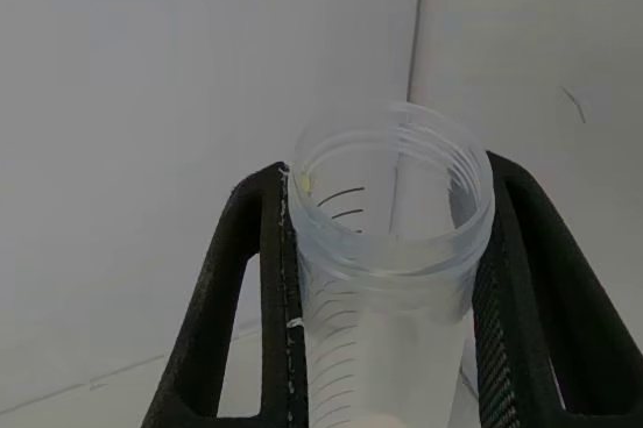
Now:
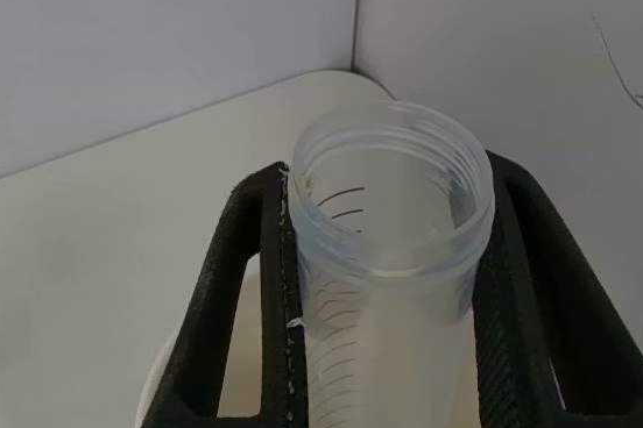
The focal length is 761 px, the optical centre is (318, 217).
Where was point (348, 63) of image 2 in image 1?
hidden
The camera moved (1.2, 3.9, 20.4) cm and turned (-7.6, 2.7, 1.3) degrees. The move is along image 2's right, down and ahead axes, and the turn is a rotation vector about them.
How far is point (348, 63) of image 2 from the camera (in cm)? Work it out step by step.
In image 1: hidden, so can't triangulate
Estimated depth ≈ 33.6 cm
